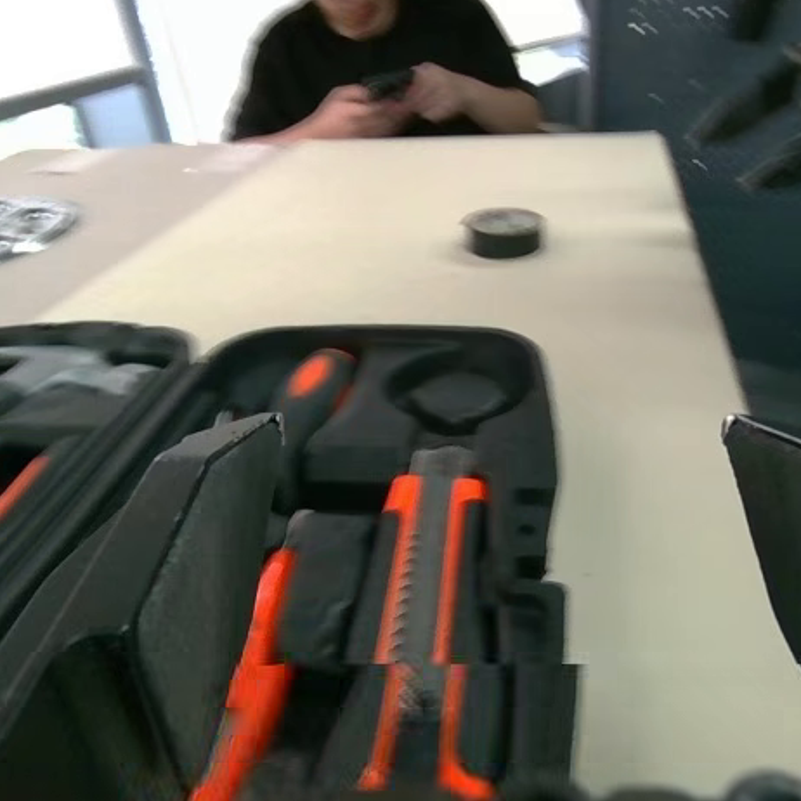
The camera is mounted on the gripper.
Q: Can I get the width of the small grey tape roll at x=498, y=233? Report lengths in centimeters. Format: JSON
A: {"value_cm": 4.5}
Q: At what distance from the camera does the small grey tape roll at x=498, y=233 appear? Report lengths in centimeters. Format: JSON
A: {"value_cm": 41.3}
